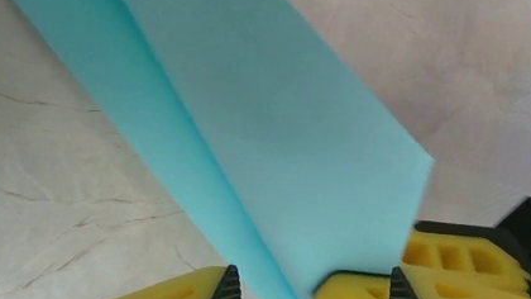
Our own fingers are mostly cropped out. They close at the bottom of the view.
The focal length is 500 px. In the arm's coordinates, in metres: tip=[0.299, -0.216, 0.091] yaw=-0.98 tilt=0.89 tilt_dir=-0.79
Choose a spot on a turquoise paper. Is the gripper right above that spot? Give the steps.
Turquoise paper: pixel (282, 156)
Spot straight below the gripper: (108, 182)
Gap right in the image ≈ 0.025 m
Gap up in the image ≈ 0.011 m
Image right, in the arm's axes = (cos(yaw), sin(yaw)) = (cos(-0.98), sin(-0.98)) = (0.557, -0.830)
Image up, in the arm's axes = (-sin(yaw), cos(yaw)) = (0.830, 0.557)
Move = gap right * image right + gap up * image up = 0.025 * (0.557, -0.830) + 0.011 * (0.830, 0.557) = (0.023, -0.015) m
Goal = tip + move = (0.299, -0.216) + (0.023, -0.015) = (0.322, -0.231) m
Length of the move = sqrt(0.023^2 + (-0.015)^2) = 0.027 m
Lined up (within 0.02 m)? 0.027 >= 0.02, so no
